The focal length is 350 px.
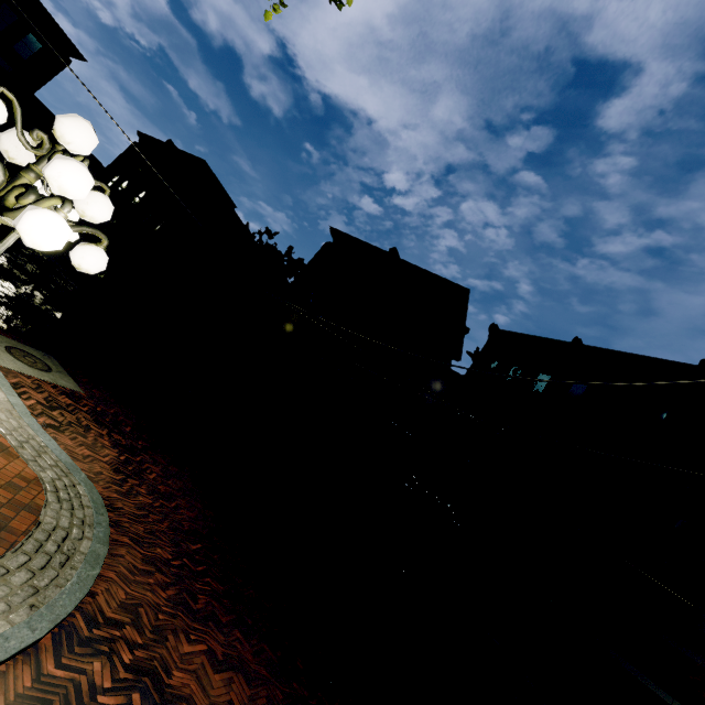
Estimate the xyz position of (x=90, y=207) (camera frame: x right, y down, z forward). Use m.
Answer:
(-1.95, -1.08, 2.63)

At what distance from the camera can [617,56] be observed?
250 feet

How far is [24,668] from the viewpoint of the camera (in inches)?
121

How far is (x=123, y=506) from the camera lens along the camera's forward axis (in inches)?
242

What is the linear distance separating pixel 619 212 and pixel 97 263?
10172cm

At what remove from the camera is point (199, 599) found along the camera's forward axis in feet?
17.6

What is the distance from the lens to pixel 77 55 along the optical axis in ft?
97.1

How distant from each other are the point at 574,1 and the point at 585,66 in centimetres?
1370

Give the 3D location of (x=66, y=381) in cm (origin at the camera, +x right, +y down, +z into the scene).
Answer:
(-749, 76, 923)

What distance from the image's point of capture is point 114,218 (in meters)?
32.1

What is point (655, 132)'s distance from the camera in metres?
74.1

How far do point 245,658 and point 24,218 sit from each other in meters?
5.86

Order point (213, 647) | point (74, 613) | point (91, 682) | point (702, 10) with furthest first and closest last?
point (702, 10), point (213, 647), point (74, 613), point (91, 682)

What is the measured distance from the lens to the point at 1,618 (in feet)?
10.6

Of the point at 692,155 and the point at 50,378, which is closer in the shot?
the point at 50,378

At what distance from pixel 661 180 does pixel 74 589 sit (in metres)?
105

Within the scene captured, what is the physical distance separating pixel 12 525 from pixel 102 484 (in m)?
2.13

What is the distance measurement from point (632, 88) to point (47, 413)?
111 metres

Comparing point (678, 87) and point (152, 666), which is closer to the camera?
point (152, 666)

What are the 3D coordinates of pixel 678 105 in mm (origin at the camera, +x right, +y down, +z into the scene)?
(66083, -50206, 71562)

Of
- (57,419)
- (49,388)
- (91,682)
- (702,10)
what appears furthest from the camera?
(702,10)

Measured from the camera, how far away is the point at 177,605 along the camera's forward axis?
497 cm

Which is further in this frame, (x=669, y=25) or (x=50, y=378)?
(x=669, y=25)
